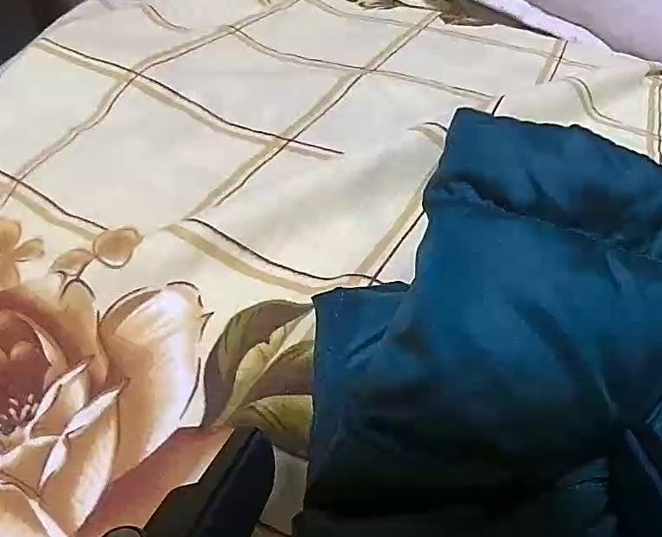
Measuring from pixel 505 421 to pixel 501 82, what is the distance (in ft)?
0.869

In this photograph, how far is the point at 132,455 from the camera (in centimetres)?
15.6

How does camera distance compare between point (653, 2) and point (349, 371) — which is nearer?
point (349, 371)

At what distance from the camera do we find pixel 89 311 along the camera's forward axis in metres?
0.190

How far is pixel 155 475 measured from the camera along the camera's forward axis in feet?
0.496

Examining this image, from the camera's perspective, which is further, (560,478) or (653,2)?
(653,2)

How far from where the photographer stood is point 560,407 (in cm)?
10.8

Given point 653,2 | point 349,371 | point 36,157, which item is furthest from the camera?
point 653,2

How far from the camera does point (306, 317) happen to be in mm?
182

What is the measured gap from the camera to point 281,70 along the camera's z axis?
0.319m

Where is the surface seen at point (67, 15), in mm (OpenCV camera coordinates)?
(-217, -195, 349)

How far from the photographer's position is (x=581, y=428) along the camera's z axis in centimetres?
10.6

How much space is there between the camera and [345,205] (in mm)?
221

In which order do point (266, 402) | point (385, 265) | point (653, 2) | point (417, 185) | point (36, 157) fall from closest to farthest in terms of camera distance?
point (266, 402) < point (385, 265) < point (417, 185) < point (36, 157) < point (653, 2)

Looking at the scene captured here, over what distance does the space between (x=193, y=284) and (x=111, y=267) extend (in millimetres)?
35

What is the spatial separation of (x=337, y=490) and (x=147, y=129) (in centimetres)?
22.2

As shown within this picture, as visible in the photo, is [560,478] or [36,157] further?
[36,157]

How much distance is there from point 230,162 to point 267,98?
0.063 meters

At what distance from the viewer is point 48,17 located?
1.101 m

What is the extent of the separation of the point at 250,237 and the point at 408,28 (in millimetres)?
256

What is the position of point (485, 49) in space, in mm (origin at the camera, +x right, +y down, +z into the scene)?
(106, -161, 351)

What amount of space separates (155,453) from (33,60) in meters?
0.284

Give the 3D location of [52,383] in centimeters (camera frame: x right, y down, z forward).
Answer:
(-10.5, 4.0, 17.3)
